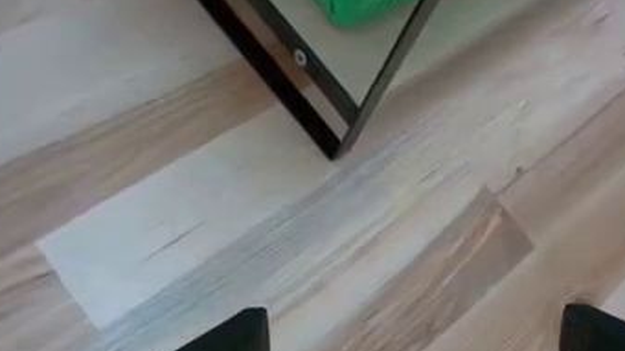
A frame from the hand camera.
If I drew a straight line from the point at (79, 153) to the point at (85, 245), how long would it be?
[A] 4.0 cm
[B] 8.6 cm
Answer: A
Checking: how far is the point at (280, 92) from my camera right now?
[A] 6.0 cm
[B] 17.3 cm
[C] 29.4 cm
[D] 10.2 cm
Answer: C
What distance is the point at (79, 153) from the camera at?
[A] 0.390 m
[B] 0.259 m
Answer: B
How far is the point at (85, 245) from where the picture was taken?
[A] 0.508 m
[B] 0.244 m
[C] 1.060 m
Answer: B
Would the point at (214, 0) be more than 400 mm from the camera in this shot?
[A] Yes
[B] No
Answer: B
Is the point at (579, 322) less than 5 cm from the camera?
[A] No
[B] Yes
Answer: A
